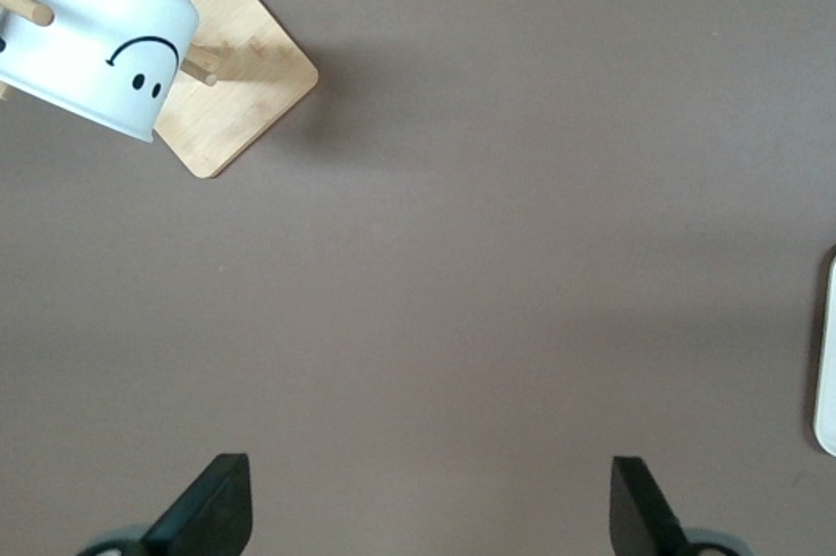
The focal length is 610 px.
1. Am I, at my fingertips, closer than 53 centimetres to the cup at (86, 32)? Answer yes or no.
yes
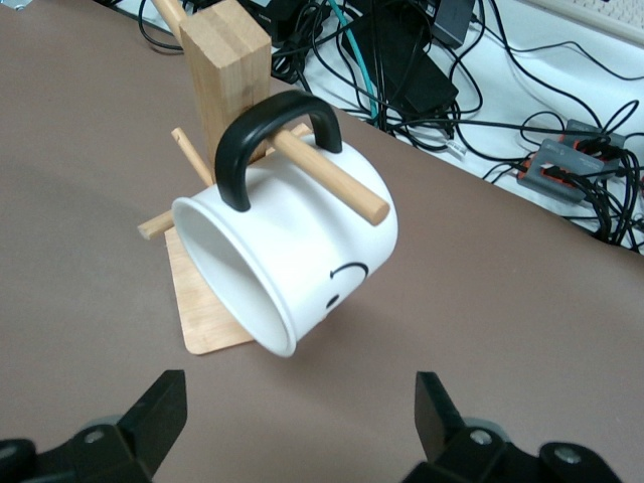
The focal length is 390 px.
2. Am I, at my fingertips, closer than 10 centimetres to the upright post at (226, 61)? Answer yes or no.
no
